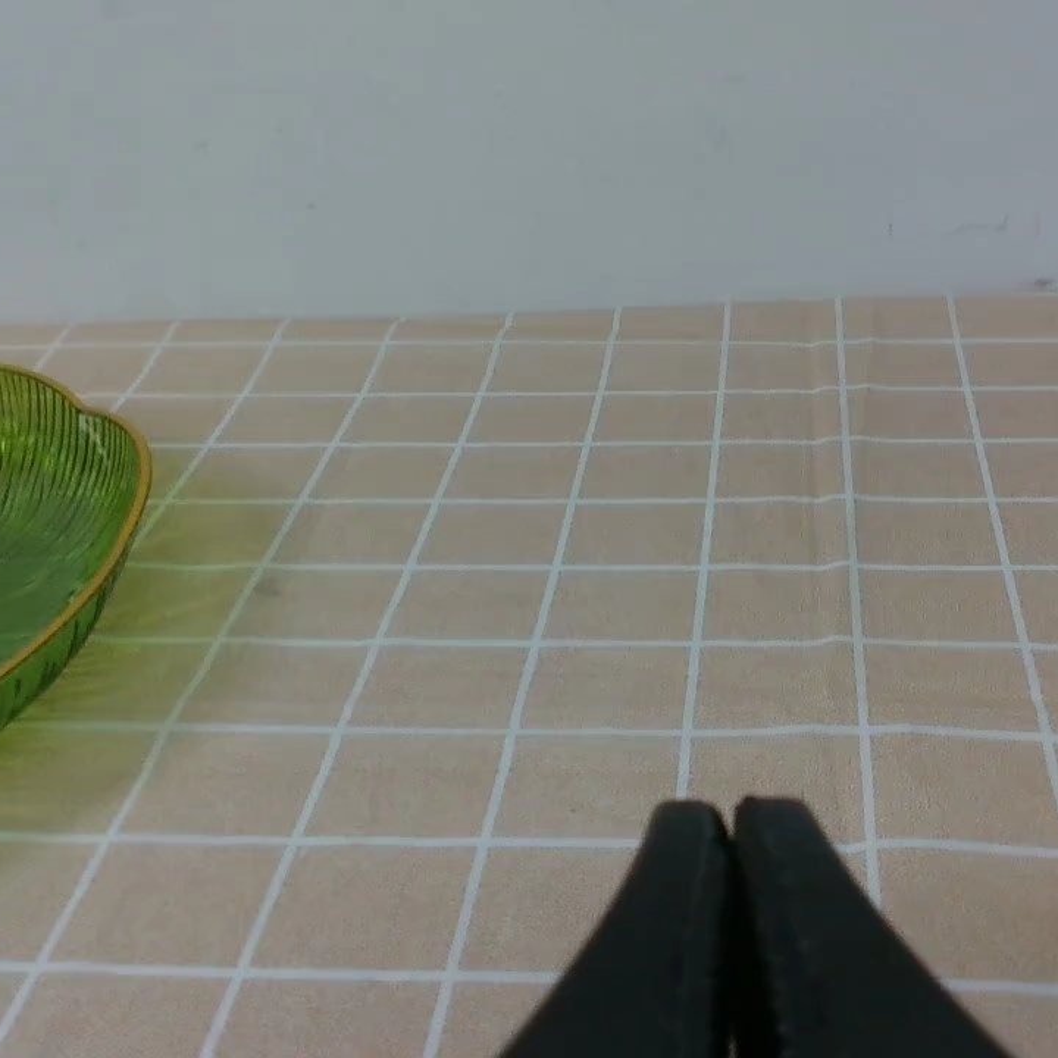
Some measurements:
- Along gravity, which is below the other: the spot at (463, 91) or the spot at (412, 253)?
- The spot at (412, 253).
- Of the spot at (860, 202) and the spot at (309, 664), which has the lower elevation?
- The spot at (309, 664).
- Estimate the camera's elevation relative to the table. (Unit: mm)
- 236 millimeters.
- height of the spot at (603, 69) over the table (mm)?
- 103 millimeters.
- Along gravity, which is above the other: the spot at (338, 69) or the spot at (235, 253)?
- The spot at (338, 69).
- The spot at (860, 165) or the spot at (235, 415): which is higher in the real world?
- The spot at (860, 165).
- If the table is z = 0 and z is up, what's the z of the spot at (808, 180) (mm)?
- 55 millimeters.
